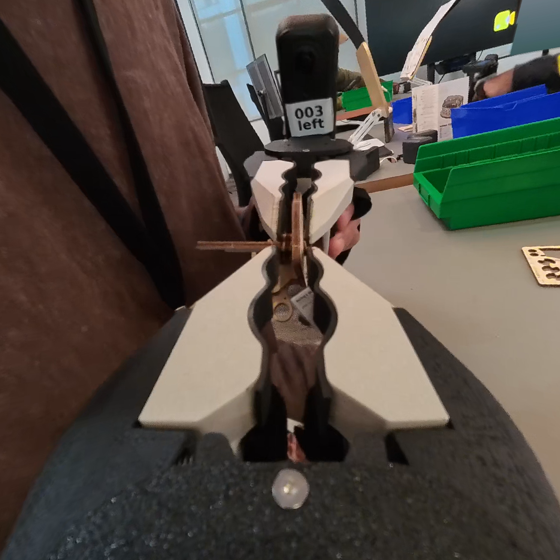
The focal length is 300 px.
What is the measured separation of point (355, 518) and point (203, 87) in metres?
1.468

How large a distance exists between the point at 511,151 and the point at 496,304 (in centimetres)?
43.3

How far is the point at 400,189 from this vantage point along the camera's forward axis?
2.317 feet

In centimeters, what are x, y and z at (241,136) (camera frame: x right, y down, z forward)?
(-16.6, -64.3, 136.8)

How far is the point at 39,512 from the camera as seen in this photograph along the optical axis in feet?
0.172

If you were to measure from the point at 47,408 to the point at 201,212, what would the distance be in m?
0.160

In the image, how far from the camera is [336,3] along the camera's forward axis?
956 millimetres

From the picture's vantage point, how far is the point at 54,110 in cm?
14.4

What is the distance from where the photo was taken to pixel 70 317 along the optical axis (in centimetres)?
14.2

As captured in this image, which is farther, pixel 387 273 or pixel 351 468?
pixel 387 273

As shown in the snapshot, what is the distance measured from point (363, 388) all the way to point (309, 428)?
202mm

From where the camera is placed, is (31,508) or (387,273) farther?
(387,273)

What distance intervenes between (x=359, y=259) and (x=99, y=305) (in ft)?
1.272

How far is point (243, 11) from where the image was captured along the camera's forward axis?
4337 mm

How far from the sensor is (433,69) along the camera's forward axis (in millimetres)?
3244

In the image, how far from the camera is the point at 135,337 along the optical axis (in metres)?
0.177

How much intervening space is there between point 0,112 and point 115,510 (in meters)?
0.160

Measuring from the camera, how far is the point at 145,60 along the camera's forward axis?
20.2cm

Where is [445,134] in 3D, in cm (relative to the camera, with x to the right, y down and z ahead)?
(55.8, -48.7, 98.1)

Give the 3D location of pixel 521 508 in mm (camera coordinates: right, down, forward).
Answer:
(41, 38, 48)
